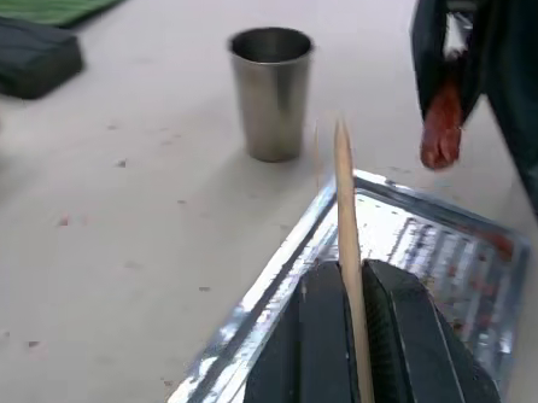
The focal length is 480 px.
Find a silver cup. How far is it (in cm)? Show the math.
Position in the image: (272, 94)
Opposite edges: (267, 27), (289, 160)
Size in pixels = √((289 - 267)² + (160 - 27)²) = 135 px
Physical size ≈ 9.5 cm
Distance from the camera = focal length × physical size / size in pixels = 480 × 9.5 / 135 = 33.8 cm
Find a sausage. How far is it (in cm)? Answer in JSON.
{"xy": [442, 124], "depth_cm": 23.8}
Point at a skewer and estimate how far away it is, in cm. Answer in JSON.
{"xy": [348, 221], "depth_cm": 11.4}
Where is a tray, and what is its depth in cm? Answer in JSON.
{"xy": [481, 307], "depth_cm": 24.8}
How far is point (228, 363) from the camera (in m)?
0.22
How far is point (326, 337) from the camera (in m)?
0.07
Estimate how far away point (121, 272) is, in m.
0.27
